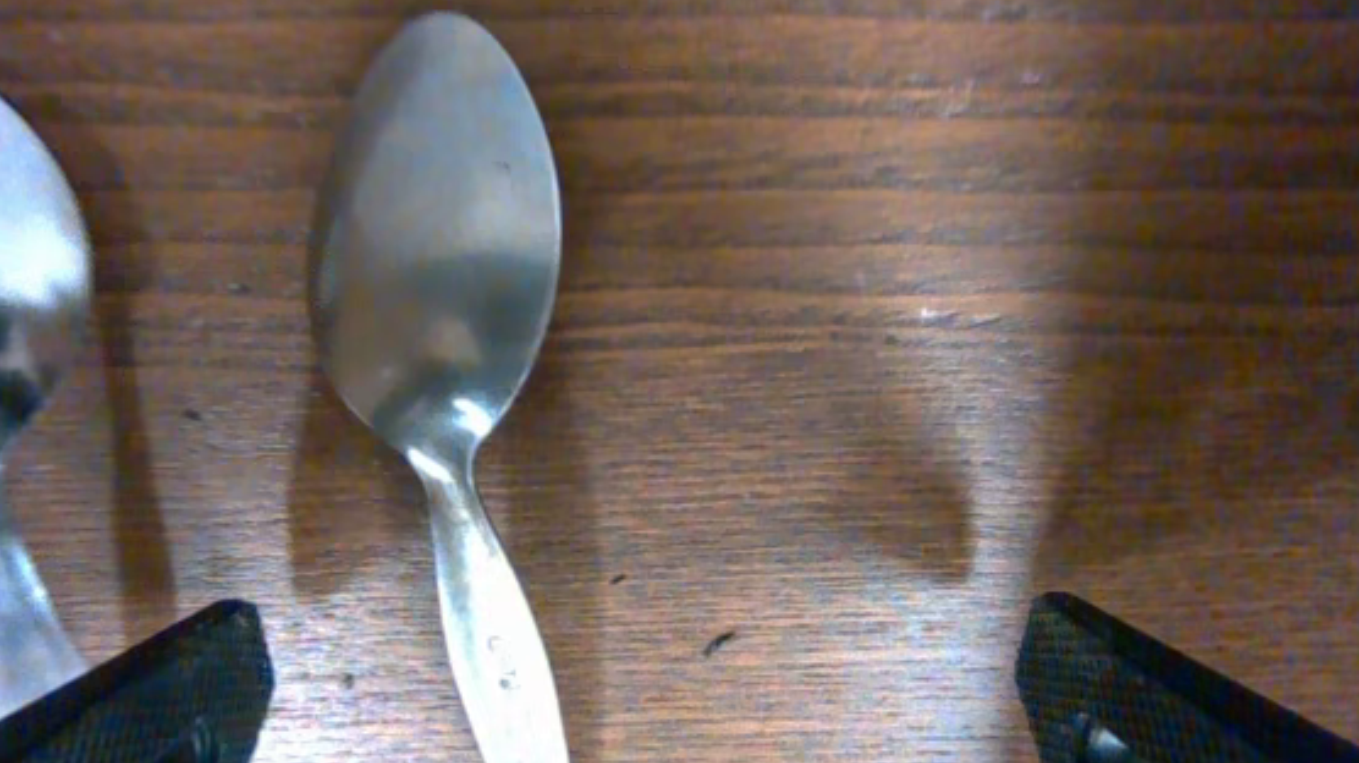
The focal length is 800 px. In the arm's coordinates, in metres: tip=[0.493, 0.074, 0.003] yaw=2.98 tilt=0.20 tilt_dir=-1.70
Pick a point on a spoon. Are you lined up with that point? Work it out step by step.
Spoon: at (438, 233)
Spot straight below the gripper: (643, 598)
Error right in the picture ≈ -0.021 m
Error up in the picture ≈ 0.048 m
Picture right, in the arm's axes = (cos(yaw), sin(yaw)) = (cos(2.98), sin(2.98)) = (-0.987, 0.161)
Picture up, in the arm's axes = (-sin(yaw), cos(yaw)) = (-0.161, -0.987)
Move = error right * picture right + error up * picture up = -0.021 * (-0.987, 0.161) + 0.048 * (-0.161, -0.987) = (0.013, -0.051) m
New position = tip + move = (0.493, 0.074) + (0.013, -0.051) = (0.506, 0.023) m
Length of the move = sqrt(0.013^2 + (-0.051)^2) = 0.053 m
Lined up (within 0.02 m)? 0.053 >= 0.02, so no
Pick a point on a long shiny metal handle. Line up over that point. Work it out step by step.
Long shiny metal handle: at (504, 676)
Spot straight below the gripper: (643, 598)
Error right in the picture ≈ -0.016 m
Error up in the picture ≈ -0.005 m
Picture right, in the arm's axes = (cos(yaw), sin(yaw)) = (cos(2.98), sin(2.98)) = (-0.987, 0.161)
Picture up, in the arm's axes = (-sin(yaw), cos(yaw)) = (-0.161, -0.987)
Move = error right * picture right + error up * picture up = -0.016 * (-0.987, 0.161) + (-0.005) * (-0.161, -0.987) = (0.017, 0.002) m
New position = tip + move = (0.493, 0.074) + (0.017, 0.002) = (0.510, 0.076) m
Length of the move = sqrt(0.017^2 + 0.002^2) = 0.017 m
Already lined up (within 0.02 m)? 0.017 < 0.02, so yes
